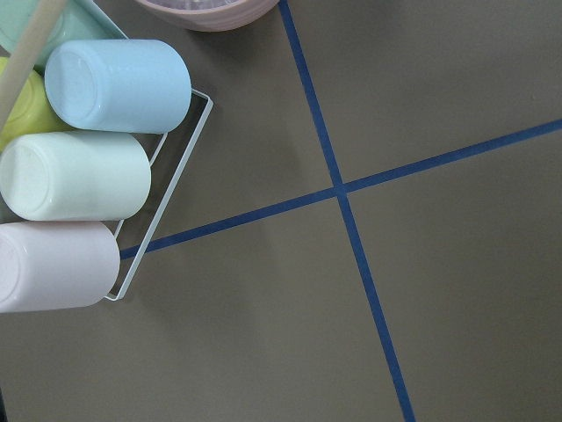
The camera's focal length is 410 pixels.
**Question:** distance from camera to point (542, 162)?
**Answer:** 39.5 cm

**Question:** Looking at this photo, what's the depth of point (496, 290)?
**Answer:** 39.2 cm

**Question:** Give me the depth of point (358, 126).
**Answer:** 41.3 cm

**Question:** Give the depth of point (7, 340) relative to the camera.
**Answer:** 43.0 cm

